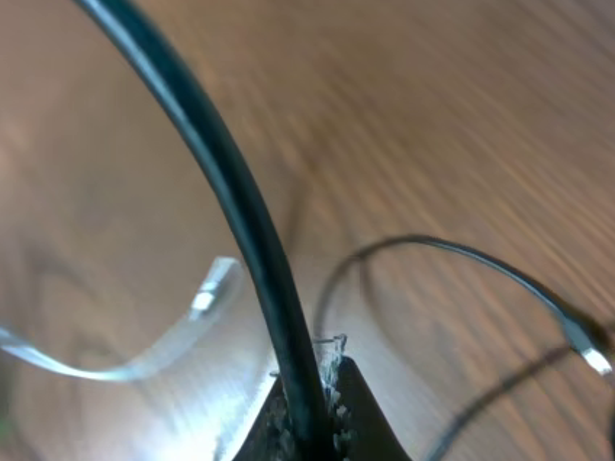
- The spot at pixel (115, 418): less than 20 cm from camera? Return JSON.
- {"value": false}
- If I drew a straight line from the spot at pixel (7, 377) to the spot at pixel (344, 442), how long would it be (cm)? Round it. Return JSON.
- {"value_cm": 44}
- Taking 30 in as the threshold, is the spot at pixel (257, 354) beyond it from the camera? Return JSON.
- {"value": false}
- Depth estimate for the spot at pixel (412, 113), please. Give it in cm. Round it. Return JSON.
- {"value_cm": 32}
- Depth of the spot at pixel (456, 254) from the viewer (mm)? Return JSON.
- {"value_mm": 289}
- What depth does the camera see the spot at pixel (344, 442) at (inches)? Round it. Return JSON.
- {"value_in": 3}
